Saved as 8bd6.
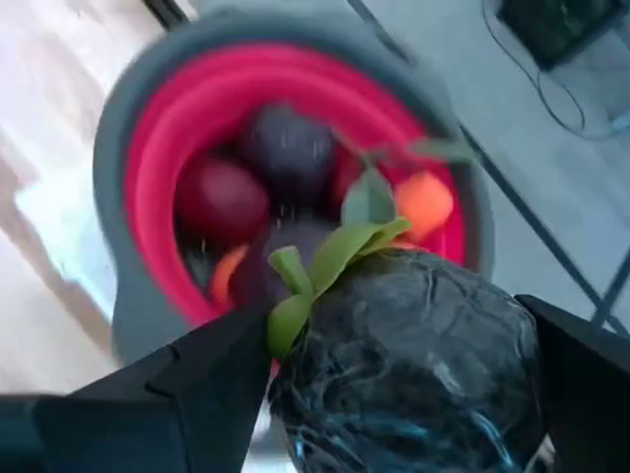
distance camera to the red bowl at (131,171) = 18.7cm
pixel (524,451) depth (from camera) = 7.4cm
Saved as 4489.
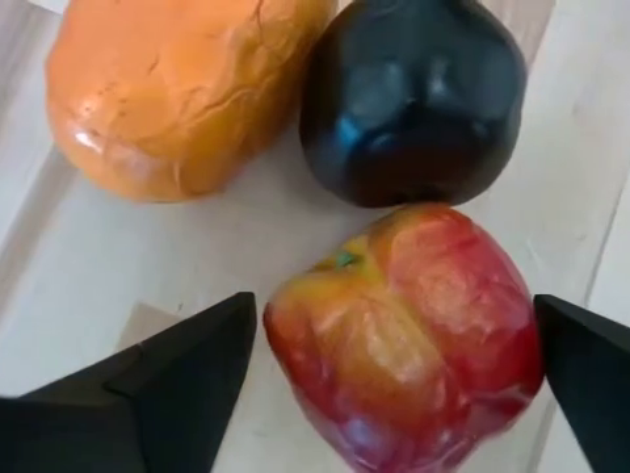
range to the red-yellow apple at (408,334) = 8.4cm
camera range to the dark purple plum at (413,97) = 9.1cm
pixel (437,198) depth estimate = 10.9cm
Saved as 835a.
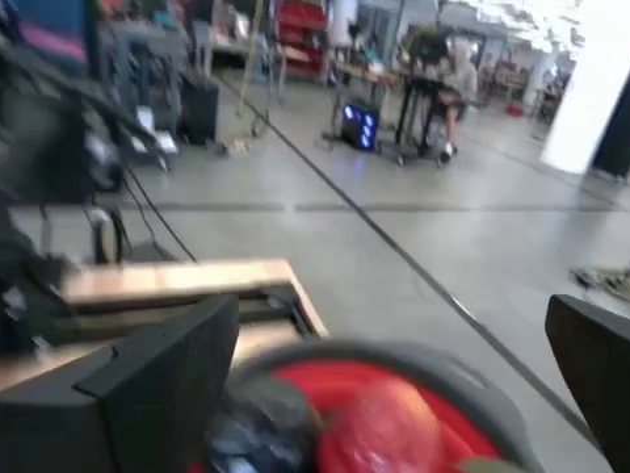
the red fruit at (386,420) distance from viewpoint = 19.4cm
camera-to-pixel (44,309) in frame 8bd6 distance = 33.9cm
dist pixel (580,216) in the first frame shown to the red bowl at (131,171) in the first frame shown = 224.4cm
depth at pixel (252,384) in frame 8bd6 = 8.9cm
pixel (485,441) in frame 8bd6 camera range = 7.2cm
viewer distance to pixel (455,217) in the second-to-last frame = 9.6cm
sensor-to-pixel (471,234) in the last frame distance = 321.3cm
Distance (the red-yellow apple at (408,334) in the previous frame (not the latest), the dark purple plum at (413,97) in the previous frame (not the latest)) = 5.1cm
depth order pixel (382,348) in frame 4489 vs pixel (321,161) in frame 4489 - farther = Pixel (321,161) in frame 4489
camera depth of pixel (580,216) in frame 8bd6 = 195.5cm
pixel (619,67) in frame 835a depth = 474.4cm
